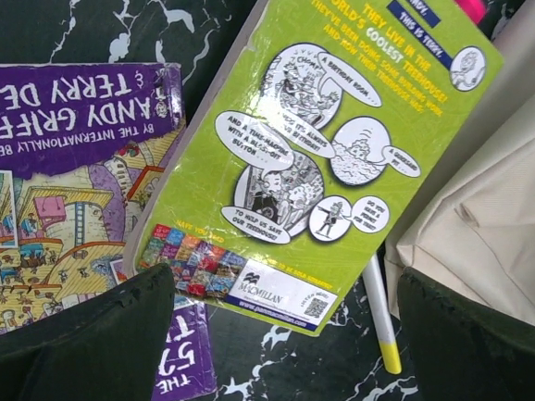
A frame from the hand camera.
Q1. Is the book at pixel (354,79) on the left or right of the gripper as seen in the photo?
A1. Right

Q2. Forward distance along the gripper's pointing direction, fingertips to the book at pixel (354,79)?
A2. 10.0 cm

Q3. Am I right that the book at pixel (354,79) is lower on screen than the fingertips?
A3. No

